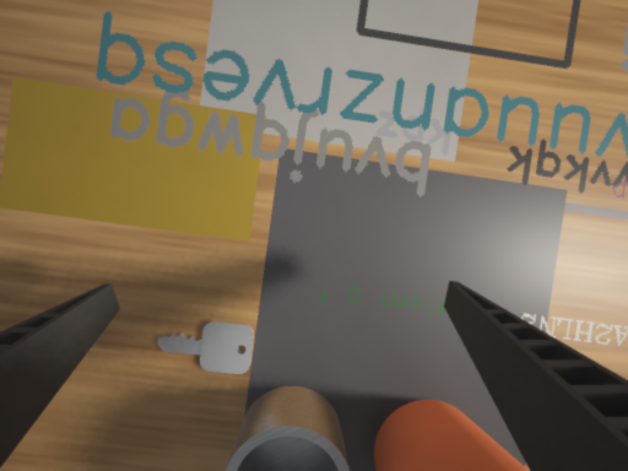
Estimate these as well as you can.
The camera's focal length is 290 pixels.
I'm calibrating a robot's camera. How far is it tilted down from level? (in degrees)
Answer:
88°
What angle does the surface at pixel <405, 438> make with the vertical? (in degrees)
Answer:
7°
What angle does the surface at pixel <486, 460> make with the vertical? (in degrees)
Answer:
7°
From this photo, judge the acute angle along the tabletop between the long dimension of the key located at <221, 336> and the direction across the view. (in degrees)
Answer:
6°
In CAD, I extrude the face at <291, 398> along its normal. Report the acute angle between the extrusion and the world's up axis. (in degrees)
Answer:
89°
